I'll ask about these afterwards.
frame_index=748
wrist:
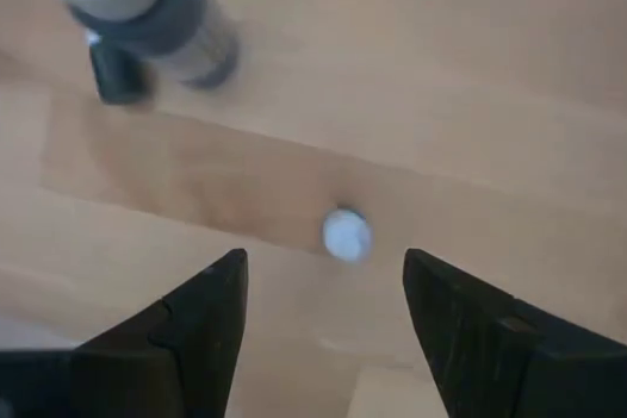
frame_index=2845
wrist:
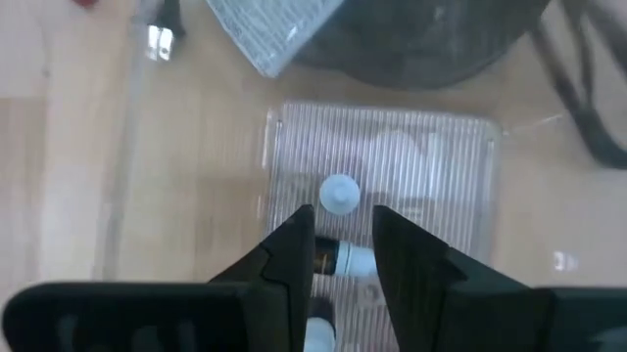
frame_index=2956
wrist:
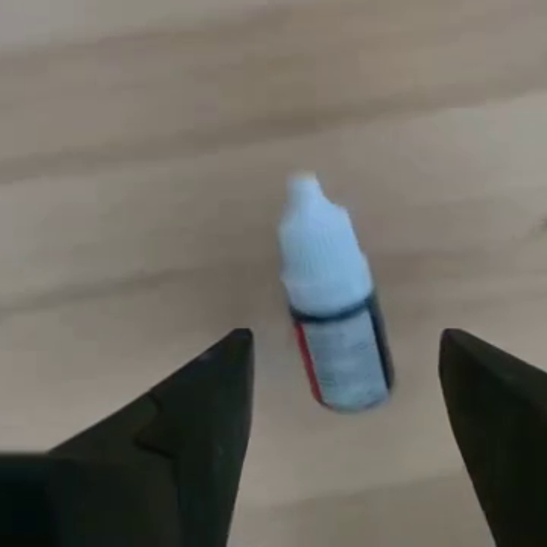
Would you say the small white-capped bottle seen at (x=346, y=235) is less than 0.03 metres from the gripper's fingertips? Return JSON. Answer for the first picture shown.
{"value": false}
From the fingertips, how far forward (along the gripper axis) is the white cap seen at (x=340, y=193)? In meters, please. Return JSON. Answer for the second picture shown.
{"value_m": 0.052}
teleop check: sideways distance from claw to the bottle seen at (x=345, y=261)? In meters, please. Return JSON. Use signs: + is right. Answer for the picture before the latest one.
{"right_m": 0.005}
